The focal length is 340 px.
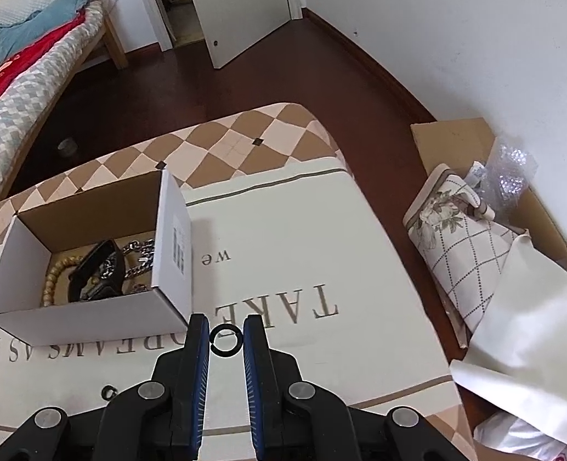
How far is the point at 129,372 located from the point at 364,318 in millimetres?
192

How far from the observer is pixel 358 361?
231mm

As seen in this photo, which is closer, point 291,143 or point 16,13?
point 291,143

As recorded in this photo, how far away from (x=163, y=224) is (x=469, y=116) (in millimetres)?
895

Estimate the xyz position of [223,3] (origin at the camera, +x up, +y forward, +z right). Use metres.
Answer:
(1.123, 1.377, -0.245)

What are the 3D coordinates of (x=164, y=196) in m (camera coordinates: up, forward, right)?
(0.027, 0.252, -0.092)

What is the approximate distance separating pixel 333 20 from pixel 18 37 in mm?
1683

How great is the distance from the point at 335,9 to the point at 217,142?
1503mm

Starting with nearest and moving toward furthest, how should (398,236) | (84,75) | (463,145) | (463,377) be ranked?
1. (463,377)
2. (463,145)
3. (398,236)
4. (84,75)

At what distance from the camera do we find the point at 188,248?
11.57 inches

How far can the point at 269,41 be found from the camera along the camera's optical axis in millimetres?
1694

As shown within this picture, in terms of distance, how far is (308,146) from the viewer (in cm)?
37.8

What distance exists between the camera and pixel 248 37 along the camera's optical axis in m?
1.623

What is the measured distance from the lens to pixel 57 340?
243 millimetres

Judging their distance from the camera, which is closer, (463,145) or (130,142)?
(463,145)

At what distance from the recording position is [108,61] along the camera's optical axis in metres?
1.788

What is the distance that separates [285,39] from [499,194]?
1507 mm

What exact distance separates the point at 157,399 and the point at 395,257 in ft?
0.820

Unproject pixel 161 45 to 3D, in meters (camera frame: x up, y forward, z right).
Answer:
(1.203, 1.836, -0.733)

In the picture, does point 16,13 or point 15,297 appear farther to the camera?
point 16,13

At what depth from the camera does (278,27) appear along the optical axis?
1830 millimetres

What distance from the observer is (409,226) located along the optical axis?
2.287 feet

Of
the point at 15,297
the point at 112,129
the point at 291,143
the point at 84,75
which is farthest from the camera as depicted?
the point at 84,75
